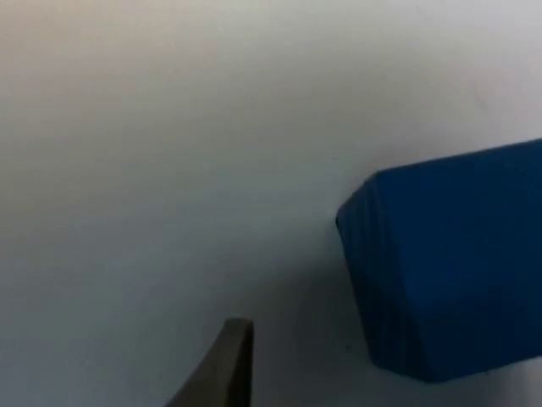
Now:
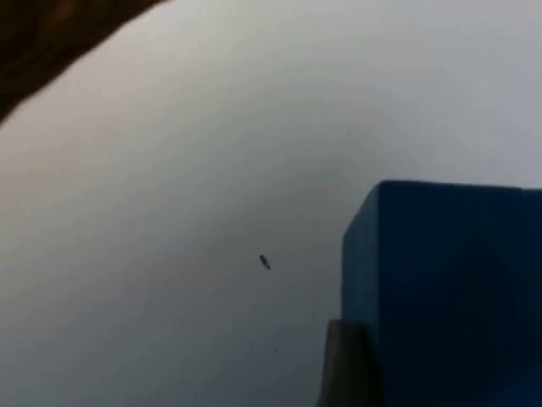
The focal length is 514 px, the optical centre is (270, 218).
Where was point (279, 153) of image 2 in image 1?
[390, 99]
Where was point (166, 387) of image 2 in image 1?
[171, 338]
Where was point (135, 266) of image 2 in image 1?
[178, 181]
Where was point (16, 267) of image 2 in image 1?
[36, 138]
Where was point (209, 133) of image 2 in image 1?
[312, 50]
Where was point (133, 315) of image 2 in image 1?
[158, 238]
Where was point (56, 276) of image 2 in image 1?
[80, 164]
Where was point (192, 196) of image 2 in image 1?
[270, 118]
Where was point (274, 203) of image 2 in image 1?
[367, 156]
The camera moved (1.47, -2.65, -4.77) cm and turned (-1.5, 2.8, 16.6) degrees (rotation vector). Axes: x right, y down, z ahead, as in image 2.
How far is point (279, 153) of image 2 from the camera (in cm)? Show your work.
Match in image 1: (390, 99)
Lens distortion: small
Without the rotation = (390, 99) rotated by (1.5, -2.8, -16.6) degrees = (324, 60)
Disparity in y = 60 - 153 = -93 px
Pixels from centre = 60 - 218 = -158 px
Depth = (focal length * move down - pixels from centre * move ahead) / disparity = (514 * (-2.65) - (-158) * (-4.77)) / (-93) = (-1362.1 - 753.66) / (-93) = -2115.76 / (-93) = 22.8 cm
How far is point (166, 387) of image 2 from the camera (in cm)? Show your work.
Match in image 1: (171, 338)
Lens distortion: small
Without the rotation = (171, 338) rotated by (1.5, -2.8, -16.6) degrees = (183, 352)
Disparity in y = 352 - 387 = -35 px
Pixels from centre = 352 - 218 = 134 px
Depth = (focal length * move down - pixels from centre * move ahead) / disparity = (514 * (-2.65) - 134 * (-4.77)) / (-35) = (-1362.1 - (-639.18)) / (-35) = -722.92 / (-35) = 20.7 cm
